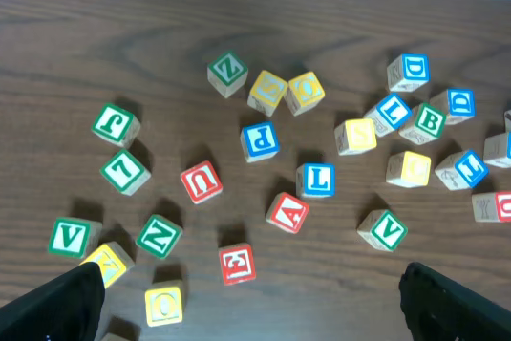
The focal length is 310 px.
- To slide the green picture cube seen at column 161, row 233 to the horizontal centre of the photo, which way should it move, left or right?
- right
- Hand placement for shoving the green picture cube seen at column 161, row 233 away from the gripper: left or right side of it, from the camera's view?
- right
